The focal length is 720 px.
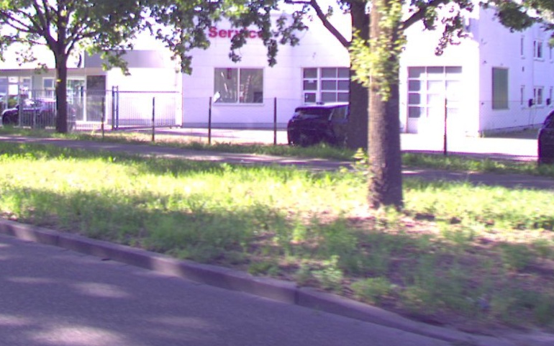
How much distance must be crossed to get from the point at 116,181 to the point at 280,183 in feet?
8.83

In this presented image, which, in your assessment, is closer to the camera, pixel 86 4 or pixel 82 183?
pixel 82 183

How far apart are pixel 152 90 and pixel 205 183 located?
34.1 meters

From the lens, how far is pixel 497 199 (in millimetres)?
9114

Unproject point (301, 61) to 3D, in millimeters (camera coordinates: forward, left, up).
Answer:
(40724, -1383, 6164)

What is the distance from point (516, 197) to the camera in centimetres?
934

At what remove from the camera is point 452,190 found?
996 cm

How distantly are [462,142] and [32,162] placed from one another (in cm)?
2421

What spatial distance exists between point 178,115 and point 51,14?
20.9 meters

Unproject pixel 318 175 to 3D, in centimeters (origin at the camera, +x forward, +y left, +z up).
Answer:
(1169, -64, -3)

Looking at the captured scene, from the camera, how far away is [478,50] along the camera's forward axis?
115 ft

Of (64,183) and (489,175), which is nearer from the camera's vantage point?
(64,183)

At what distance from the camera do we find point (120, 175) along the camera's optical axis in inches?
473

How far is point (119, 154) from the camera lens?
15922 mm

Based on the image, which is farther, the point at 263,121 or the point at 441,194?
the point at 263,121

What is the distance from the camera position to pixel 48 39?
23642 millimetres

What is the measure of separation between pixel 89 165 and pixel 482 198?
7051 mm

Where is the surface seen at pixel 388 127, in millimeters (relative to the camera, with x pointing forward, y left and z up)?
(7968, -1205, 490)

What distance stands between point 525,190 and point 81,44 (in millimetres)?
23303

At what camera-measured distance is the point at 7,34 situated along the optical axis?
26428 millimetres

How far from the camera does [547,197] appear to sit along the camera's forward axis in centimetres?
920

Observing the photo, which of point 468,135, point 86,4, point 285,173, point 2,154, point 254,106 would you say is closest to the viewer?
point 285,173

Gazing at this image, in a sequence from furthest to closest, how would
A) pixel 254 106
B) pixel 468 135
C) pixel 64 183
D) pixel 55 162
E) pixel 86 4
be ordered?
pixel 254 106 → pixel 468 135 → pixel 86 4 → pixel 55 162 → pixel 64 183
